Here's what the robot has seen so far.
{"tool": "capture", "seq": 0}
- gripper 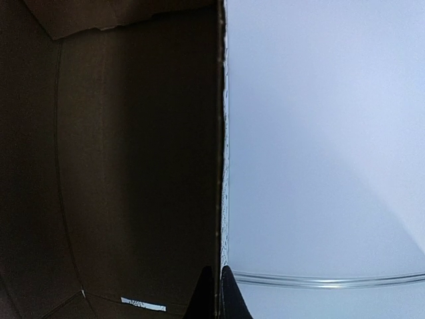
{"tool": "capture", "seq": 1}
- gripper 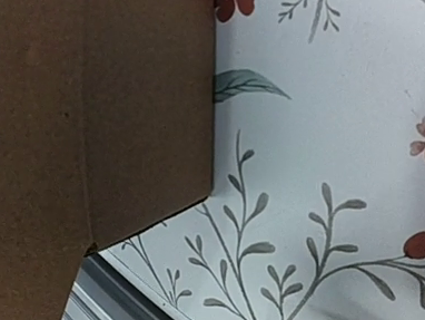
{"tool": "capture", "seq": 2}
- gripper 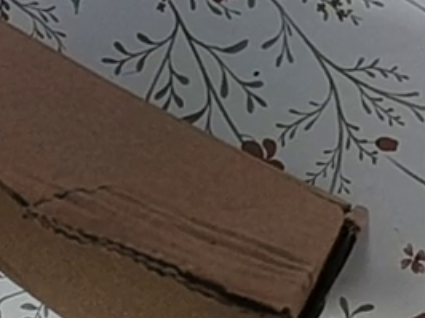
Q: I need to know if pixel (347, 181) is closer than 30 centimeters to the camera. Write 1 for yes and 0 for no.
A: 1
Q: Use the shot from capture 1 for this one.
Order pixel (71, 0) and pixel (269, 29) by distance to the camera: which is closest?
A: I'd say pixel (71, 0).
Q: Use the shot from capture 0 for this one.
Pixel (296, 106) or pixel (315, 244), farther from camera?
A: Pixel (315, 244) is farther.
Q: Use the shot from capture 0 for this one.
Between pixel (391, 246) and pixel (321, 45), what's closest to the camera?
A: Pixel (321, 45), by the look of it.
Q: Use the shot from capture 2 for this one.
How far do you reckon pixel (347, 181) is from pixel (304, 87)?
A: The distance is about 4.0 centimeters.
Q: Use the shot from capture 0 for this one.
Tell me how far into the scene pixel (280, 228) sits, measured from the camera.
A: Roughly 64.6 centimeters from the viewpoint.
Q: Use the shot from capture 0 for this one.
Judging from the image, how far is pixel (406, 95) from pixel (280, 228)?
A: Somewhere around 53.3 centimeters.
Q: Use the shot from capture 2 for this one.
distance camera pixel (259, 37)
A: That's 21.1 centimeters.
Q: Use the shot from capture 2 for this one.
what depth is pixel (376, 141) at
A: 19.8 centimeters, roughly.
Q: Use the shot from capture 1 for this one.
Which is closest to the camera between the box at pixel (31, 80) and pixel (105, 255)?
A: The nearer one is the box at pixel (31, 80).
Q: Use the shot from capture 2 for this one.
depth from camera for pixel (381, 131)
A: Close to 19.7 centimeters.
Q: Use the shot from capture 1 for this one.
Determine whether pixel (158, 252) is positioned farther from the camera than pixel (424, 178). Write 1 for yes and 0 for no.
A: 1
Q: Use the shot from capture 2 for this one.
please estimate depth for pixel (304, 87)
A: The depth is 20.6 centimeters.
